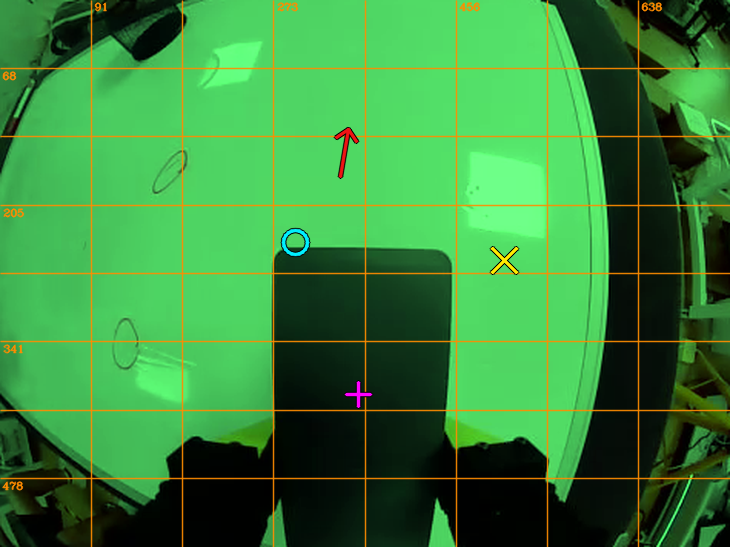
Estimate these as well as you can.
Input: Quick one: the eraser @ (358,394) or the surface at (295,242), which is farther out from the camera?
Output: the surface at (295,242)
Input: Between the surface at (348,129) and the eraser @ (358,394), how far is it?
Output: about 7.5 in
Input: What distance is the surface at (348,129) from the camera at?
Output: about 8.5 in
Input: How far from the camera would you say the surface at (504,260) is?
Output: about 7.7 in
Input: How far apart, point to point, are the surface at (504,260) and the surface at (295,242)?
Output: about 5.4 in
